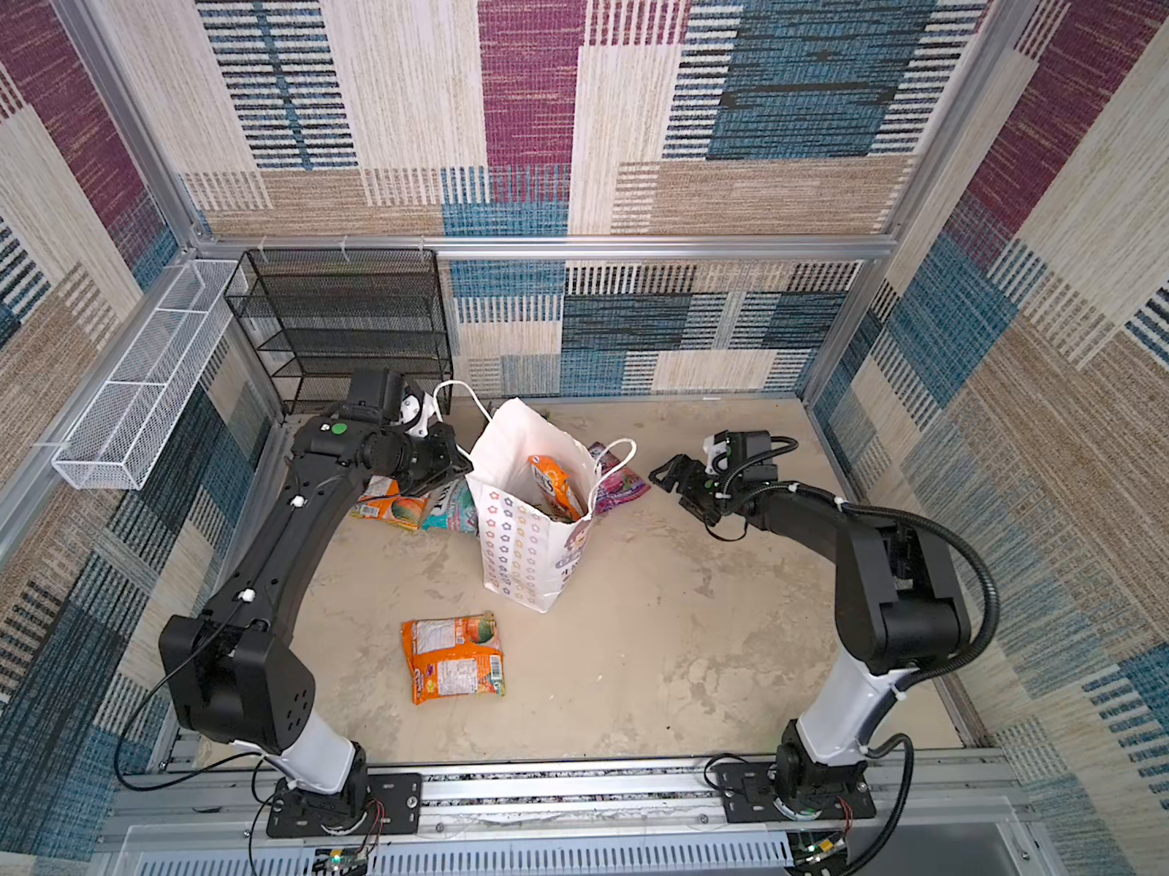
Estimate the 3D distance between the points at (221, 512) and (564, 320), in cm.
76.0
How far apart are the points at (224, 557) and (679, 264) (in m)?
1.020
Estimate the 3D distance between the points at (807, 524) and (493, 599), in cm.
51.1
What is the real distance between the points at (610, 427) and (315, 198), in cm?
70.9
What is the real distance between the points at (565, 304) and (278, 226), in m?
0.533
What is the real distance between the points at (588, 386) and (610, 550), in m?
0.415
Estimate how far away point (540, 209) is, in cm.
94.7
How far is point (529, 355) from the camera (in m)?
1.197
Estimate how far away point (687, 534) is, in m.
1.025
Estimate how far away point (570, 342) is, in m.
1.177
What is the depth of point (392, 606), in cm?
93.4
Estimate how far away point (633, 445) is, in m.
0.676
